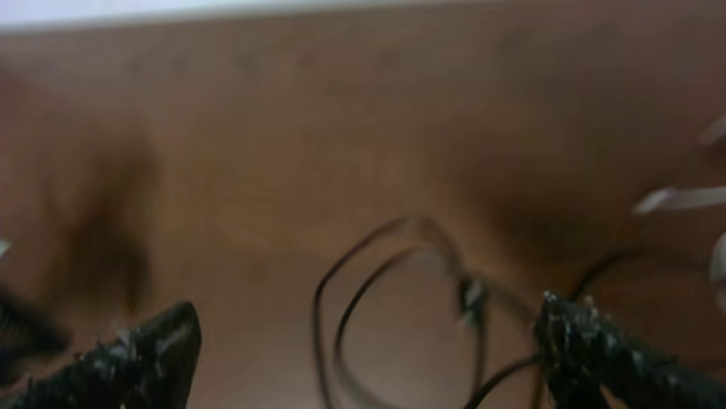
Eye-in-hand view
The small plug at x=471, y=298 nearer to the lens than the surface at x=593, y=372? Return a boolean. False
